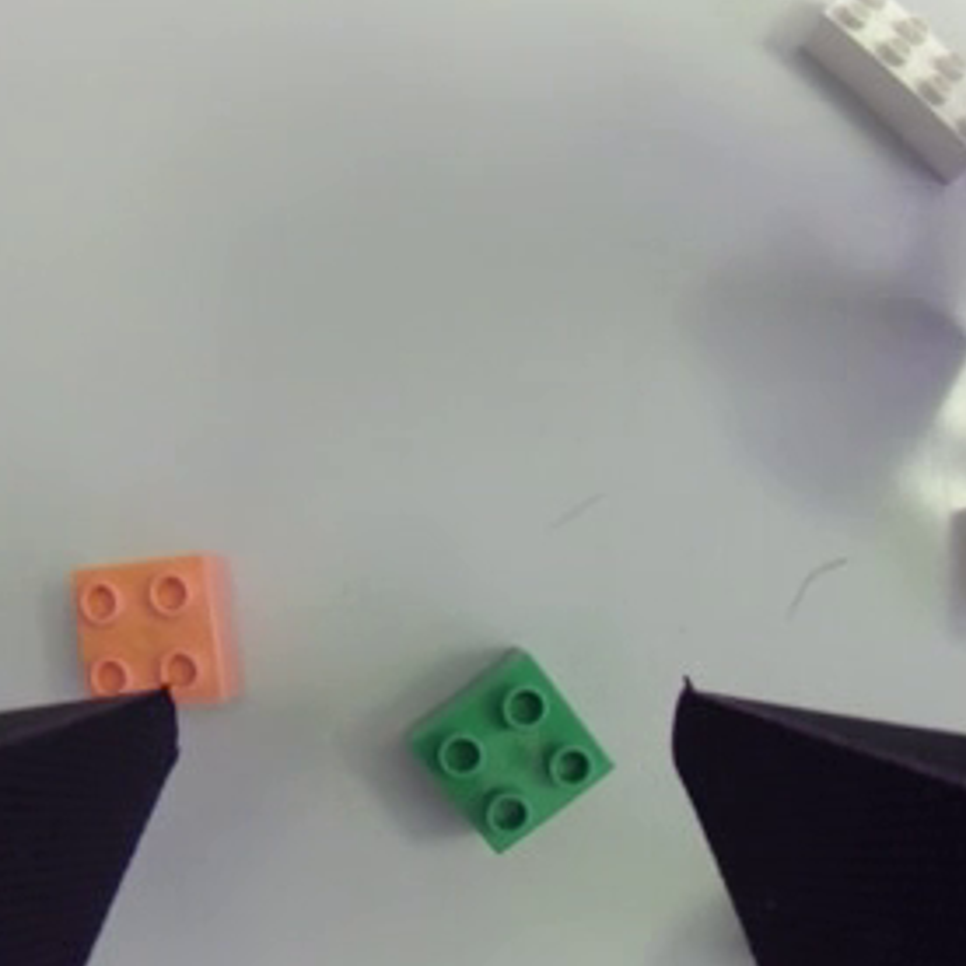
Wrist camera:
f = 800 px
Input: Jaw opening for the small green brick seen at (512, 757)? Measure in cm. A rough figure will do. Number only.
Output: 3
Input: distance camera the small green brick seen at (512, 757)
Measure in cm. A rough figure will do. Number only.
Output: 16
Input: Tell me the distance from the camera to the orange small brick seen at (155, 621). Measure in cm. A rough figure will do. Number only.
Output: 16
